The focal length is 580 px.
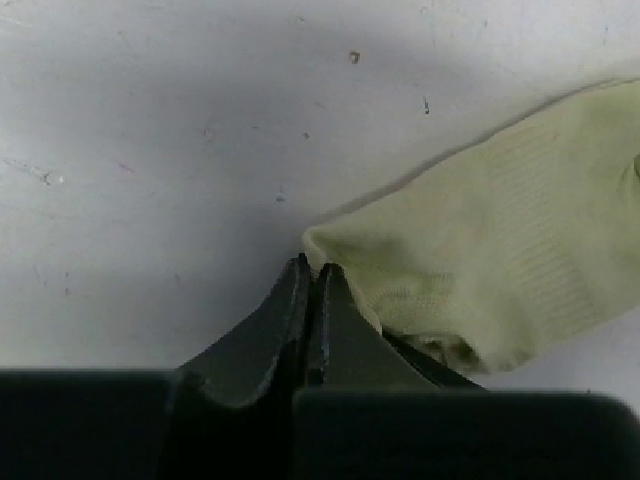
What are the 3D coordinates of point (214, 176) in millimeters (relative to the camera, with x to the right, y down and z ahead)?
(-25, -15, 138)

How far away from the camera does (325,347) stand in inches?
3.54

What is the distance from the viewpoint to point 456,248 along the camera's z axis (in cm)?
17.0

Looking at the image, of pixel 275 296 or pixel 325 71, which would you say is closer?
pixel 275 296

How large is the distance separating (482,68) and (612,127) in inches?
1.97

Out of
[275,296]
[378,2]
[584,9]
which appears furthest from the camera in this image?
[584,9]

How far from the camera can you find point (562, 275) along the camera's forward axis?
7.38 inches

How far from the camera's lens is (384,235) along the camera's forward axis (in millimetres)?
155

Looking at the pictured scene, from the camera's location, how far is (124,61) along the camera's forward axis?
0.122 m

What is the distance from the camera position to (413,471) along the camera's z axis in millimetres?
31

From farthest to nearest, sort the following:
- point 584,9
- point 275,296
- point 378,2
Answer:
point 584,9, point 378,2, point 275,296

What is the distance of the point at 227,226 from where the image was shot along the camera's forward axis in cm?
14.4

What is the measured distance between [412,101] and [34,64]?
0.090 meters

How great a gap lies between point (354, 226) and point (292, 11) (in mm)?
55

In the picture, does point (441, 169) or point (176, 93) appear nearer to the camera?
point (176, 93)

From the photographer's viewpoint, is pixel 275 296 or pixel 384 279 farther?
pixel 384 279

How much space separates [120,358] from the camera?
14.5 cm

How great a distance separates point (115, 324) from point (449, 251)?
3.64 inches

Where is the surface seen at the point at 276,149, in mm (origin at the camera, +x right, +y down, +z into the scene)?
(-11, -22, 142)

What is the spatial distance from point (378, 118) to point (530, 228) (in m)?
0.064

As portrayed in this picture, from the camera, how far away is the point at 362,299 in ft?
0.533

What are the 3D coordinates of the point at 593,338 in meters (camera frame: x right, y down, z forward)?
(0.105, 0.038, 0.219)

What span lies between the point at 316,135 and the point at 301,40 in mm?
23
